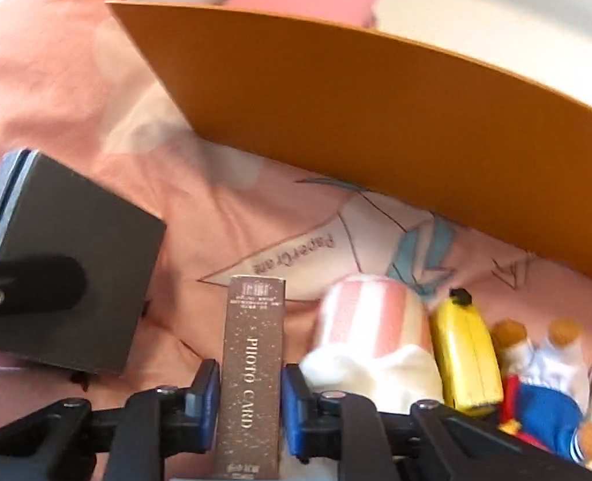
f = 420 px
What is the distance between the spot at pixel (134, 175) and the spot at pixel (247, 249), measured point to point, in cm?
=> about 7.5 cm
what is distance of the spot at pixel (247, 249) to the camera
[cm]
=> about 21.7 cm
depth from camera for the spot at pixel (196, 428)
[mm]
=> about 83 mm
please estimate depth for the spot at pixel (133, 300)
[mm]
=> about 165 mm
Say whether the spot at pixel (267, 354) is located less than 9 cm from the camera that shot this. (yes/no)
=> no
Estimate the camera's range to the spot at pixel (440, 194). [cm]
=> about 19.3 cm
